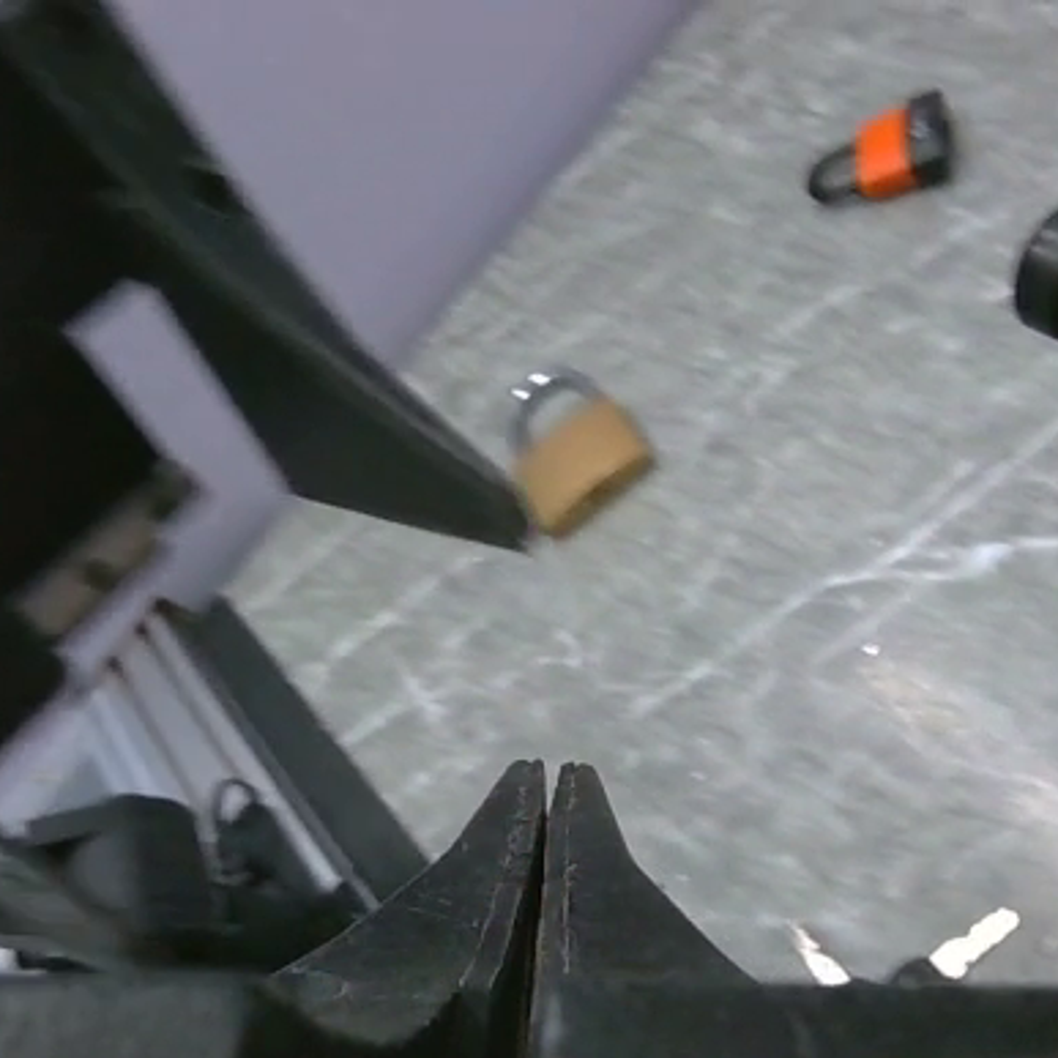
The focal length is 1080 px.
Q: Next: overall length of the orange padlock near 887,151.
A. 2 inches B. 3 inches
A: B.
Q: i wonder if the orange padlock near 887,151 is wider than 1 inch
A. Yes B. No
A: A.
Q: Estimate the camera's range to the brass padlock near 578,452.
A. 53 inches B. 82 inches C. 34 inches D. 22 inches
A: D.
Q: how far away is the orange padlock near 887,151 from the camera in this shot
A. 41 inches B. 20 inches
A: B.
Q: The orange padlock near 887,151 to the brass padlock near 578,452, how far?
A. 15 inches B. 3 inches C. 8 inches D. 5 inches
A: C.
